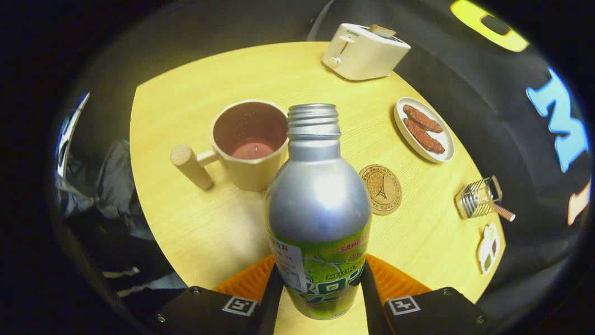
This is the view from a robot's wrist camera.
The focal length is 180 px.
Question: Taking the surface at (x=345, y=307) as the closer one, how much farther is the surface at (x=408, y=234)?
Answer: 0.136 m

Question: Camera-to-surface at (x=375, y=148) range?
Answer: 0.319 m

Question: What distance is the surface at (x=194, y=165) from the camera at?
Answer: 0.172 m

